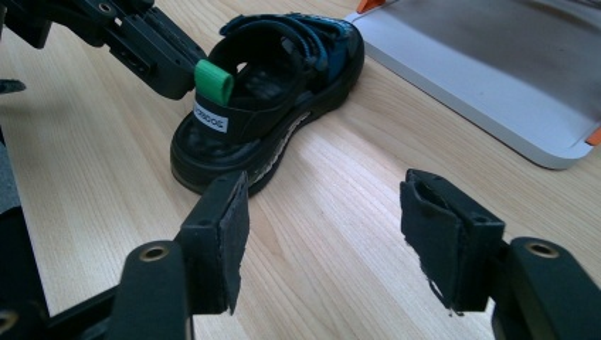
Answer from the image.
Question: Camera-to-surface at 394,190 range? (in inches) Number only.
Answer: 8.5

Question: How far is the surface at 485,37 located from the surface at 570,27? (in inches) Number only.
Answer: 3.7

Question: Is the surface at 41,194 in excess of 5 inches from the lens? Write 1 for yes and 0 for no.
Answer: 1

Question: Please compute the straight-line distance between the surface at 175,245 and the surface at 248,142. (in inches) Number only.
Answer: 5.1

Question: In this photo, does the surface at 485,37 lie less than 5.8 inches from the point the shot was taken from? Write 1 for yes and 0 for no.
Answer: 0

